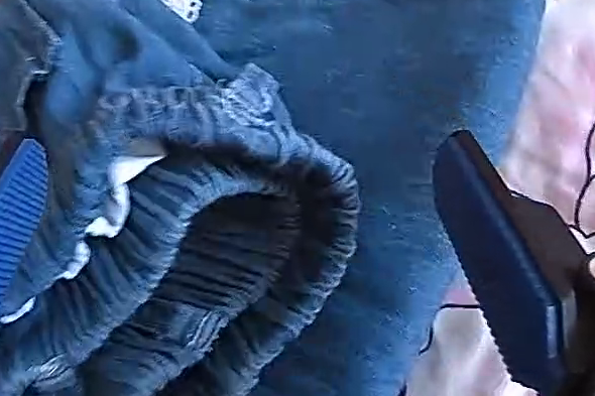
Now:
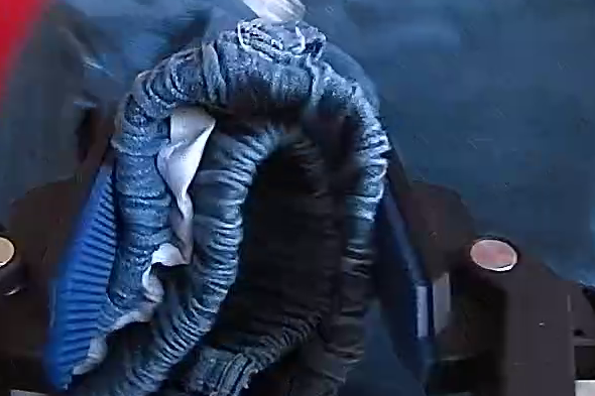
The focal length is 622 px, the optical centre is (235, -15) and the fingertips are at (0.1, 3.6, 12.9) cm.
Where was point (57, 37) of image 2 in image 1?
[5, 46]
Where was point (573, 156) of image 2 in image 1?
[419, 122]
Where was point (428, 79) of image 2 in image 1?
[305, 61]
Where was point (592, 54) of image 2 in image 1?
[439, 38]
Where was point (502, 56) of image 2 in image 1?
[365, 41]
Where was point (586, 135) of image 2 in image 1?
[431, 105]
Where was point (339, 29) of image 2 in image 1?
[234, 25]
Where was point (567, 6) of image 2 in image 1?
out of view
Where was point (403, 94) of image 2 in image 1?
[284, 73]
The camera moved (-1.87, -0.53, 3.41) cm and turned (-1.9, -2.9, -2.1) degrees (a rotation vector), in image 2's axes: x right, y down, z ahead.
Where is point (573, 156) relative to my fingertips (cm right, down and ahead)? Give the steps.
In image 1: (419, 122)
Lens distortion: too large to triangulate
Depth by eye ≈ 11.4 cm
Right of the camera ≈ 7.2 cm
Down from the camera ≈ 3.6 cm
From the fingertips = (right, down, depth) − fingertips = (7.2, 3.6, 11.4) − (0.1, 3.6, 12.9) = (7.1, 0.0, -1.5) cm
Is that point where the fingertips would close? no
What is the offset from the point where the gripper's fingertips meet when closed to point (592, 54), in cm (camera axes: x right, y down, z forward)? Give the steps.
In image 1: (439, 38)
Lens distortion: too large to triangulate
Depth by eye ≈ 12.3 cm
Right of the camera ≈ 8.1 cm
Down from the camera ≈ 1.6 cm
From the fingertips = (right, down, depth) − fingertips = (8.1, 1.6, 12.3) − (0.1, 3.6, 12.9) = (8.0, -2.0, -0.6) cm
Is that point where the fingertips would close? no
